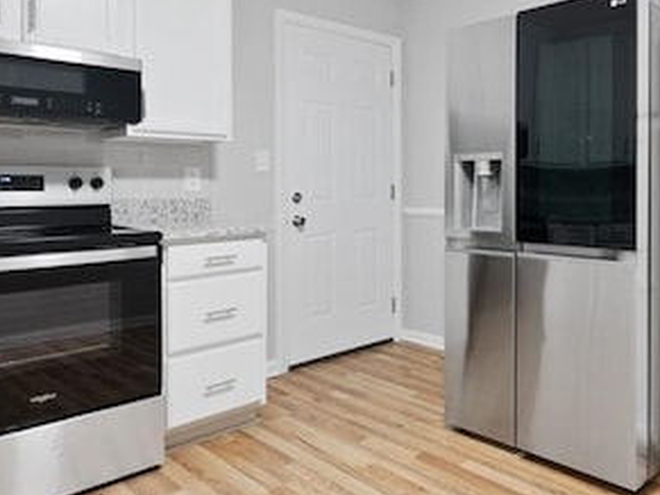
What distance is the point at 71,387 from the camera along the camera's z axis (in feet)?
8.46

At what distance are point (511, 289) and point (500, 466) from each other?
71 centimetres

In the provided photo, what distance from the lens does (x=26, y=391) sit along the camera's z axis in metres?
2.49

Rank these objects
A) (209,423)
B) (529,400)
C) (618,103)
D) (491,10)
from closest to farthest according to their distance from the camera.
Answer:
(618,103) → (529,400) → (209,423) → (491,10)

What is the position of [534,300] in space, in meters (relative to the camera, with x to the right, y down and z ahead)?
(0.84, 0.22, 2.41)

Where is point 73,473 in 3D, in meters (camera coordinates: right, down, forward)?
(-0.86, 0.79, 2.58)

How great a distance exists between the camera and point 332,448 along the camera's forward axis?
2.79 metres

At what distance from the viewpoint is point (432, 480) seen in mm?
2416

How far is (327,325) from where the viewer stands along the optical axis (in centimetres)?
409

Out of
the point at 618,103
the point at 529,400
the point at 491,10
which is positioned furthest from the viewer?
the point at 491,10

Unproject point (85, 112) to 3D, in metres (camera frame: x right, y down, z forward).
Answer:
(-0.92, -0.55, 2.69)

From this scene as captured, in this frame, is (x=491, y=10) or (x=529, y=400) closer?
(x=529, y=400)

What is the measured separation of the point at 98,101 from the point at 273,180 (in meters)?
1.24

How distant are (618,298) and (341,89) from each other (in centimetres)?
248

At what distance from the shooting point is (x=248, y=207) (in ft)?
12.2

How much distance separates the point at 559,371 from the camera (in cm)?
234

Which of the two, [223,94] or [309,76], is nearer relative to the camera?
[223,94]

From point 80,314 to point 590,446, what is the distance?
196 centimetres

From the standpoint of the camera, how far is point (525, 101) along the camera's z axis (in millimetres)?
2374

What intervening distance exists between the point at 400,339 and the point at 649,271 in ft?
8.29

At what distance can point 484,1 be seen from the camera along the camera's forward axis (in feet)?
12.1

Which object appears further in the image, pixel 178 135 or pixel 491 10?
pixel 491 10

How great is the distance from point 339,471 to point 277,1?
8.64ft
